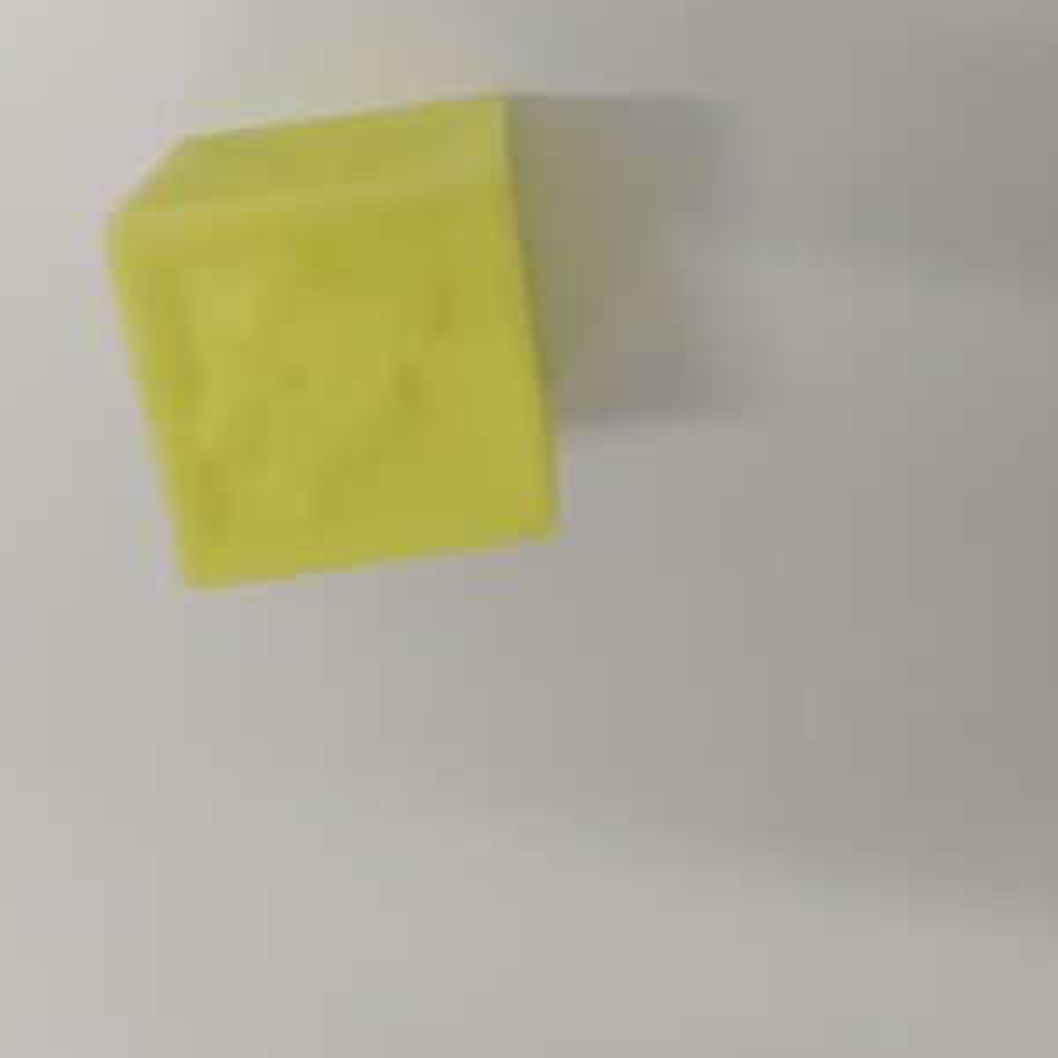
### What's the grasp width for the small yellow cube in centimetres? Digits only.
5.3

### How far off is the small yellow cube from whoever took this picture in centimetres? Digits only.
23.1

